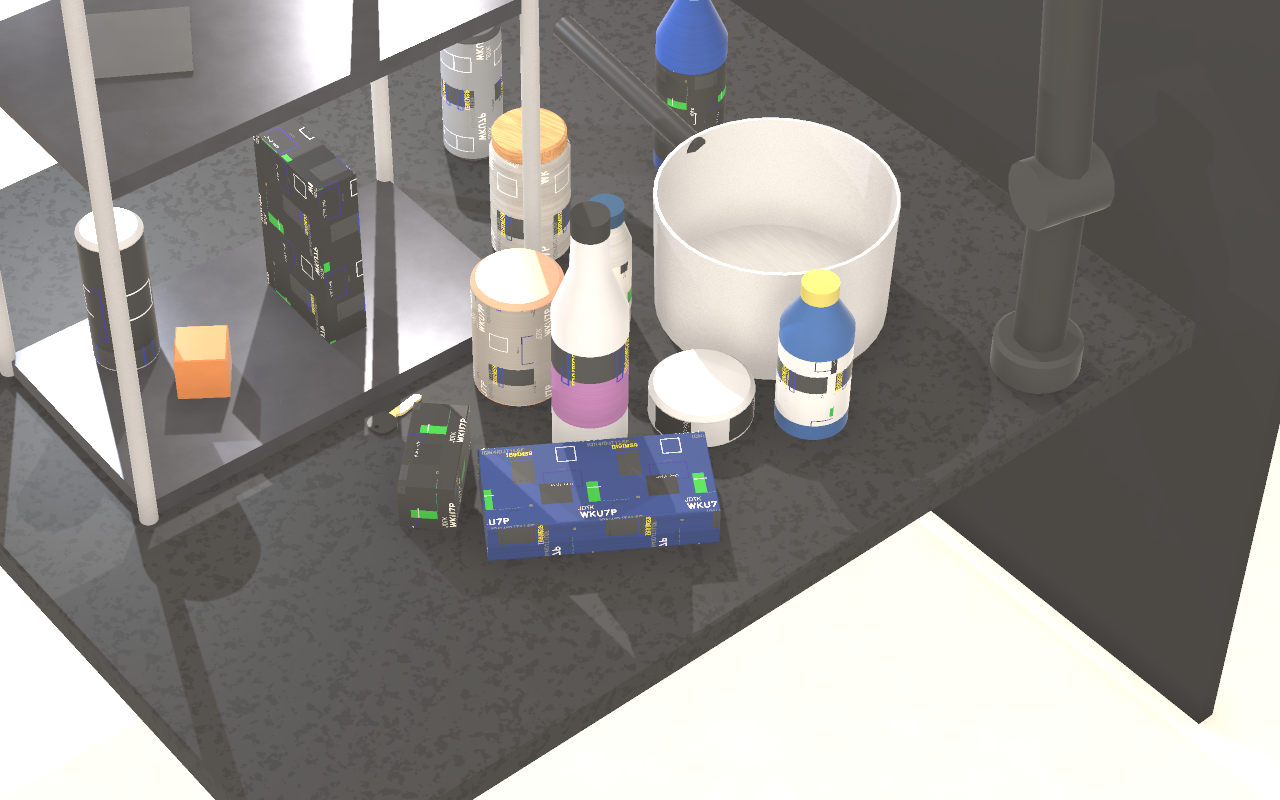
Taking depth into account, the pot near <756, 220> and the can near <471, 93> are 0.9 feet apart.
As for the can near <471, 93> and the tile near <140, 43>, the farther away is the can.
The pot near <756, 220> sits 8.1 feet from the camera.
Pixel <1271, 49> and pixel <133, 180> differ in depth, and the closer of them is pixel <133, 180>.
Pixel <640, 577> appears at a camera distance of 7.1 feet.
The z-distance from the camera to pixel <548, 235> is 7.9 feet.
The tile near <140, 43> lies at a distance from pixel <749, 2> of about 3.1 feet.
